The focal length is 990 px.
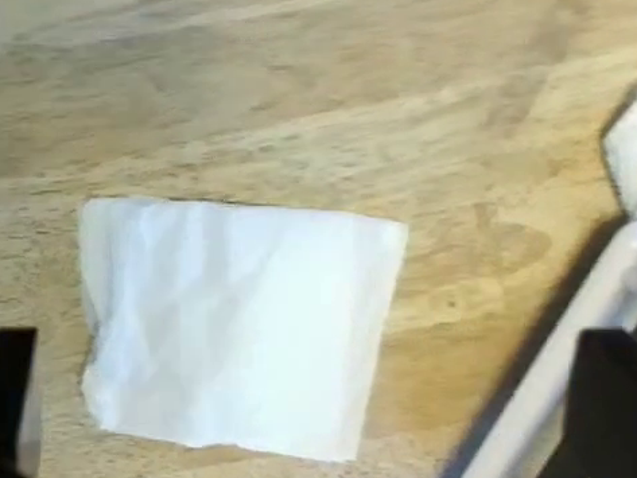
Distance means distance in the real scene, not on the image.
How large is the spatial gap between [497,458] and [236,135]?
230 mm

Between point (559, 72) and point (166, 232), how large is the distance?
0.659 ft

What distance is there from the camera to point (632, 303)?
52.8cm

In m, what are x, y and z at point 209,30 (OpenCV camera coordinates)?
(-0.052, -0.099, 0.467)

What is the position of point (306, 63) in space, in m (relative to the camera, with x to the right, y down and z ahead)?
(-0.007, -0.083, 0.478)

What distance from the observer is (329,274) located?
52.8cm

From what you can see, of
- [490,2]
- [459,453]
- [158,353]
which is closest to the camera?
[490,2]

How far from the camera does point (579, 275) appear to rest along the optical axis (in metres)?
0.547

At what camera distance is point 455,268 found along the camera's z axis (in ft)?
1.760

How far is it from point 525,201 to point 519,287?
49 mm

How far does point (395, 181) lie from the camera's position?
0.512 meters

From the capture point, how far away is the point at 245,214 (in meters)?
0.507

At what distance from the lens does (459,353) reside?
0.557 metres

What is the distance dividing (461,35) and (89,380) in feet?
0.858

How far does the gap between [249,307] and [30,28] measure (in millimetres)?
185

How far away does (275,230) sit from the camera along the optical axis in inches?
20.21

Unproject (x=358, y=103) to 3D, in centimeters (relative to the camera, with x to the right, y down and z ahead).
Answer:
(1.8, -6.6, 49.0)

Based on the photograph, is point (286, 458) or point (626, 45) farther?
point (286, 458)

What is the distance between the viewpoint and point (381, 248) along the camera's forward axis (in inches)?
20.69

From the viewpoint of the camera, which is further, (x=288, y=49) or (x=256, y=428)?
(x=256, y=428)

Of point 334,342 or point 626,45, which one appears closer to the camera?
point 626,45

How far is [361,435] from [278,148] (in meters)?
0.178

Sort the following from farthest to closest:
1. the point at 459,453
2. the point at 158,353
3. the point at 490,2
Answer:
the point at 459,453 → the point at 158,353 → the point at 490,2
